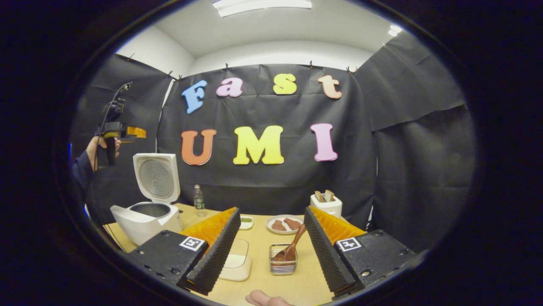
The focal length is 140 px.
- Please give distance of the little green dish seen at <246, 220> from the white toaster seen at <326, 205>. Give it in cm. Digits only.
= 43.9
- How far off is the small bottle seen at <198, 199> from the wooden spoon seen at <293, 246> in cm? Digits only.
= 61.3
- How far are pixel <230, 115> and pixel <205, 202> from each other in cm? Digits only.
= 79.6
